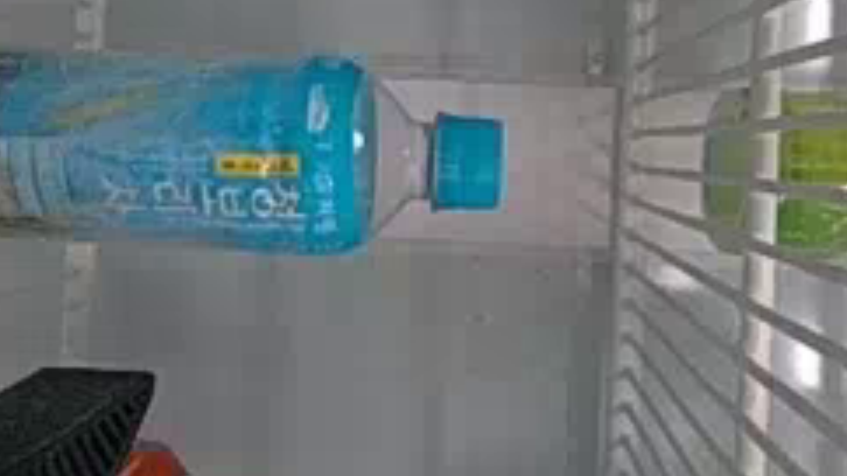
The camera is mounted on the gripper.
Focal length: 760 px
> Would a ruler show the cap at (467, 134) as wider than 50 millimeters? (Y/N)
N.
